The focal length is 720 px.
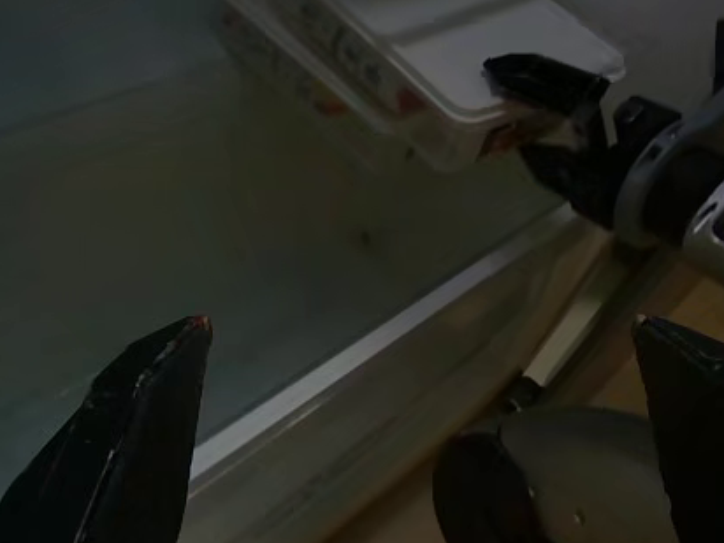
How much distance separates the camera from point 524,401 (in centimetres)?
71.3

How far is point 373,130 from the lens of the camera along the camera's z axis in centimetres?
44.2

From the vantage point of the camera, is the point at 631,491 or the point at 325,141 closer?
the point at 631,491

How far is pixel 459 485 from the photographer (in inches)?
15.53

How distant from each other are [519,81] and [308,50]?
0.146 m

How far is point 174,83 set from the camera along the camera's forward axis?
1.677 ft

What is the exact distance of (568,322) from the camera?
24.94 inches

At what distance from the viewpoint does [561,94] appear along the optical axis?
36.2 centimetres

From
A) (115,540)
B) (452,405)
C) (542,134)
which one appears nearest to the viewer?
(115,540)

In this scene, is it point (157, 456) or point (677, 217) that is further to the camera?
point (677, 217)

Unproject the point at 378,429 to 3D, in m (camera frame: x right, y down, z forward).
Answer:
(0.013, 0.118, 0.537)

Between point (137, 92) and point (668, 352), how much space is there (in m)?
0.467

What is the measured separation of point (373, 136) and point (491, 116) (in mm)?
89

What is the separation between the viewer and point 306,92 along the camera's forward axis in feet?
1.559

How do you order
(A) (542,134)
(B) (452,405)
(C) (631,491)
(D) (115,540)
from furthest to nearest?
(B) (452,405), (A) (542,134), (C) (631,491), (D) (115,540)

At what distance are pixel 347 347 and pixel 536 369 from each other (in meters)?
0.350

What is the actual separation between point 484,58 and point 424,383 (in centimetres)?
24.4

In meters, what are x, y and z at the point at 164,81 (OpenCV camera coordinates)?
(-0.138, -0.134, 0.506)

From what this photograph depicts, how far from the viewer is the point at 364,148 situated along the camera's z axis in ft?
1.506

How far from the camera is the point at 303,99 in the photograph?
48.0 cm

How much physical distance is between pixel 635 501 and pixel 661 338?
23.1cm

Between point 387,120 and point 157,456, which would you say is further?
point 387,120

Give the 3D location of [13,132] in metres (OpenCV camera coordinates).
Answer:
(-0.220, -0.088, 0.457)
